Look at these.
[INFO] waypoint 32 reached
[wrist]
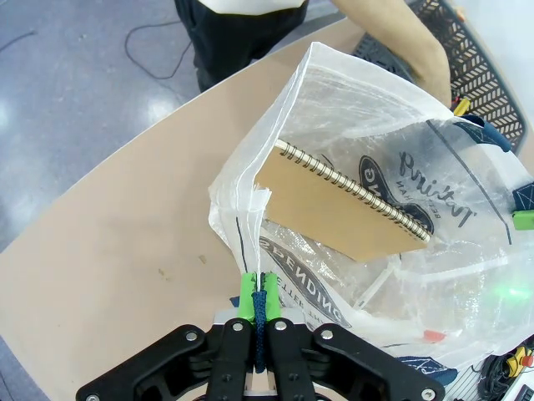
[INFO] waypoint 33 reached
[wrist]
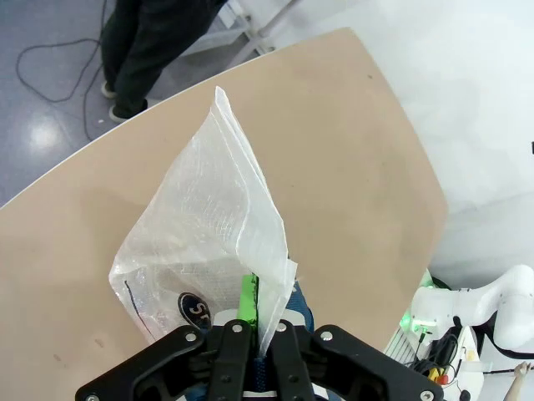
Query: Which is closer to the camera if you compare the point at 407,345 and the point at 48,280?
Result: point at 48,280
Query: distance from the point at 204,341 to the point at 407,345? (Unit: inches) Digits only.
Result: 37.1
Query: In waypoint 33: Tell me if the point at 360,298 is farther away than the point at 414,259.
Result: nope
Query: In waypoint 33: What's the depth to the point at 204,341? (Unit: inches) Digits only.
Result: 3.8
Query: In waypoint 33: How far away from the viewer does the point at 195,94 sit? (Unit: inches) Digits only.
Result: 15.8
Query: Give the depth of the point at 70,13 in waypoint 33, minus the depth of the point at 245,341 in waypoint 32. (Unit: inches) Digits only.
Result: 36.8
